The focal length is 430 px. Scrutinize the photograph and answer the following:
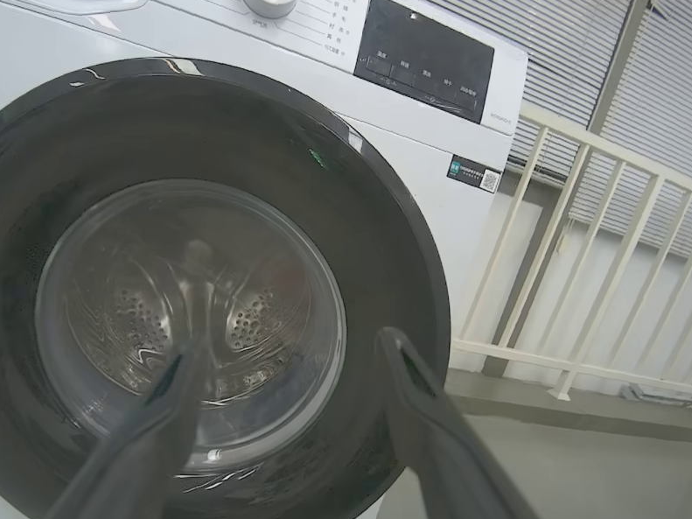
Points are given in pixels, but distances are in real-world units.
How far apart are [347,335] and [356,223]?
12.5 centimetres

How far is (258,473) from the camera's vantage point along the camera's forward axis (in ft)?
1.528

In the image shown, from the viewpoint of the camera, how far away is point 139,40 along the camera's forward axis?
14.76 inches

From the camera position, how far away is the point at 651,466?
1635 mm

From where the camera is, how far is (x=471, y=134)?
1.632ft

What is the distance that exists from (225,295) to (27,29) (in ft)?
0.977

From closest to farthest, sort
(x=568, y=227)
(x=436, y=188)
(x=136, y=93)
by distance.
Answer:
(x=136, y=93) < (x=436, y=188) < (x=568, y=227)

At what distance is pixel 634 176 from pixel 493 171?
1664mm

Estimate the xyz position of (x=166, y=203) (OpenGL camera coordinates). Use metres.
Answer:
(-0.178, 0.055, -0.417)

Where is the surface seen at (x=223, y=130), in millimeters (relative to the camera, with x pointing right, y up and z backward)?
(-109, 113, -383)

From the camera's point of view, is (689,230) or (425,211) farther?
(689,230)

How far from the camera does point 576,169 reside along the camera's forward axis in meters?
1.722

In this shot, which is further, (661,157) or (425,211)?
(661,157)

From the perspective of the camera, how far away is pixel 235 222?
44.0 cm

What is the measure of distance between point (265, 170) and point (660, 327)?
2.324m

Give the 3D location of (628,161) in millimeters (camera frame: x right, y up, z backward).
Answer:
(1027, 353, -1670)

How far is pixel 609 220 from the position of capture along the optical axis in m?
1.864

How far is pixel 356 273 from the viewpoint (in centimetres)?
44.3

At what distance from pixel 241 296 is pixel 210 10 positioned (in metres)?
0.279

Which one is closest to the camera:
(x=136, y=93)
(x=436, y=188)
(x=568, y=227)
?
(x=136, y=93)

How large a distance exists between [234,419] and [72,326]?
21.2 centimetres

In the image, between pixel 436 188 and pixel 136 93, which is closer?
pixel 136 93

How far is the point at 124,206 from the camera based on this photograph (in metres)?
0.407
